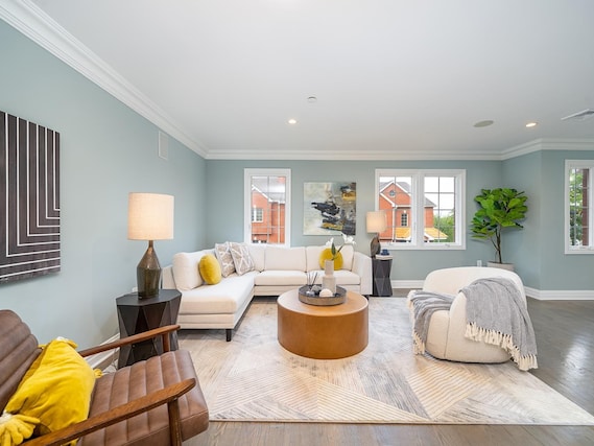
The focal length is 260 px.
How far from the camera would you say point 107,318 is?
7.96 feet

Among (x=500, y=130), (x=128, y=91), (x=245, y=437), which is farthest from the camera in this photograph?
(x=500, y=130)

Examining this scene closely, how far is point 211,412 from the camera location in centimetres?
175

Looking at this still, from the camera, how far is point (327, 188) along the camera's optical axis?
502 cm

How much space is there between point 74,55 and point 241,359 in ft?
9.25

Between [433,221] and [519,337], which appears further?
[433,221]

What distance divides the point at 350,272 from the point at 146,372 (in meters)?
3.29

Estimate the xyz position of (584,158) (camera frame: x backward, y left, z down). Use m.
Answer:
(-4.22, -4.68, -1.05)

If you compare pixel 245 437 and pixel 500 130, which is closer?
pixel 245 437

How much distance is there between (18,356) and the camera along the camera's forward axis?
1220 millimetres

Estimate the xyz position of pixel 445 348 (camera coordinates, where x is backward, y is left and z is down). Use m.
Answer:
(-2.32, -1.32, 1.11)

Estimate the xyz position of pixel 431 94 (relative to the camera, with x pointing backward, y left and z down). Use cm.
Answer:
(-272, -140, -133)

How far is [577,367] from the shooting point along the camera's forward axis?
88.6 inches

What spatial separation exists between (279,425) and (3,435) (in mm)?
1280

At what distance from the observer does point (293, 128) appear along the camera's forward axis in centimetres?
379

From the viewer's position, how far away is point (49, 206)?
6.08 ft

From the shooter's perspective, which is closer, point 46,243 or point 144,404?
point 144,404

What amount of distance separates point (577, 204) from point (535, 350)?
147 inches

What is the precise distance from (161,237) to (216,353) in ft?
4.02

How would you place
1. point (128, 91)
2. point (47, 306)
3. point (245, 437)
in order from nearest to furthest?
point (245, 437), point (47, 306), point (128, 91)

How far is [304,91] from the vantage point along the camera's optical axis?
2.68 m

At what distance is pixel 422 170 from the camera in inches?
197

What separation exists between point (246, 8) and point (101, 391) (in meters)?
2.32
